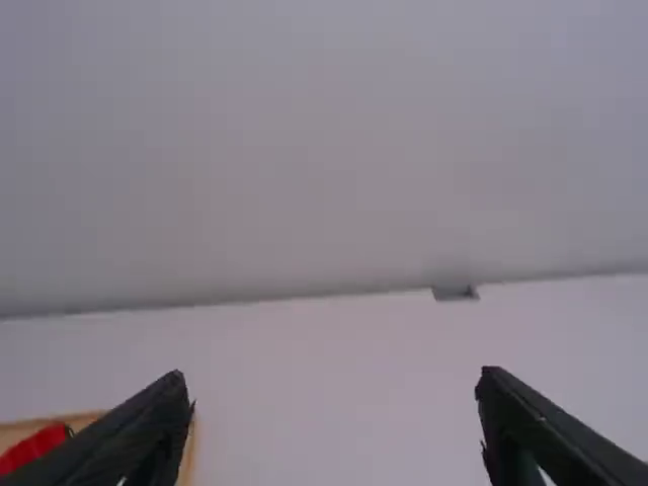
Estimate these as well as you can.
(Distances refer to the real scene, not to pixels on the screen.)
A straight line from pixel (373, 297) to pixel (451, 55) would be 342 mm long.
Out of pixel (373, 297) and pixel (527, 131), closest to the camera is pixel (527, 131).
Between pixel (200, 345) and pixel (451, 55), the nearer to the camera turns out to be pixel (451, 55).
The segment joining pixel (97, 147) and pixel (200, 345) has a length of 279 mm.
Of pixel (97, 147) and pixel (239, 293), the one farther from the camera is pixel (239, 293).
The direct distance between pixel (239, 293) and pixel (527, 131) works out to 465 mm.
